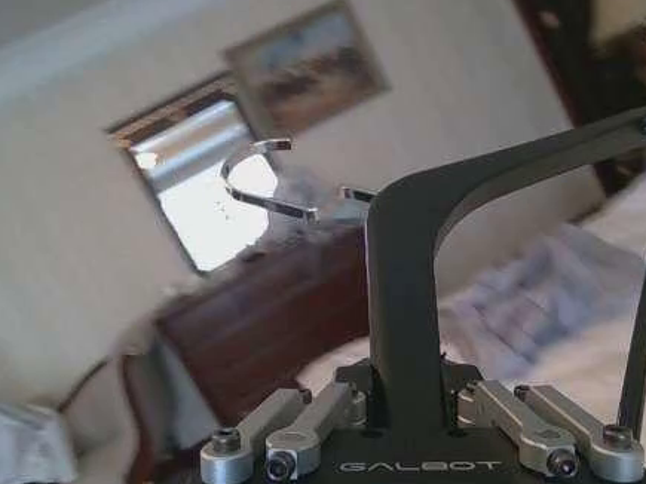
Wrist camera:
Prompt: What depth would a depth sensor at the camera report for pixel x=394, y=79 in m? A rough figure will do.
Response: 3.5

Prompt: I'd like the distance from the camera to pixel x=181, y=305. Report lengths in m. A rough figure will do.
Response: 2.9

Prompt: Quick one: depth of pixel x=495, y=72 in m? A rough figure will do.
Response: 3.5

